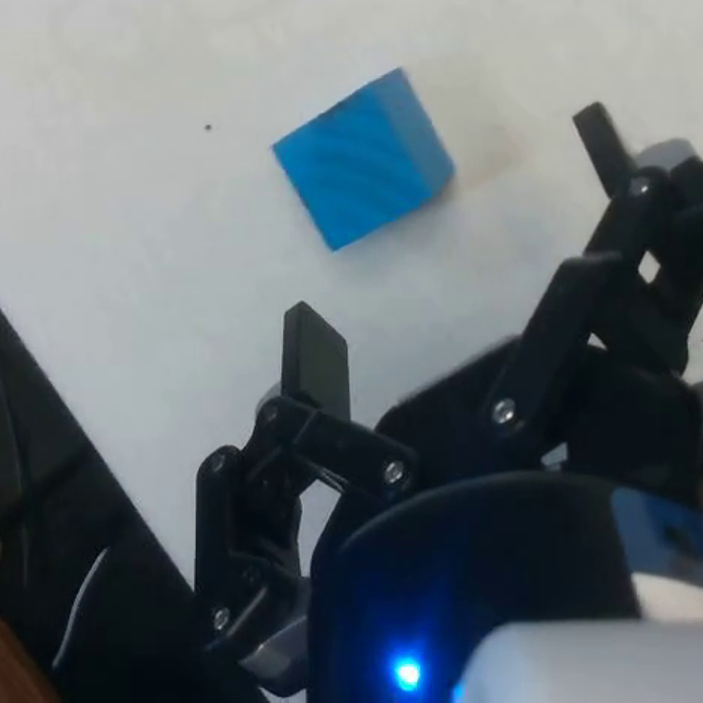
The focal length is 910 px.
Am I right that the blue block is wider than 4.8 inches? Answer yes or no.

No.

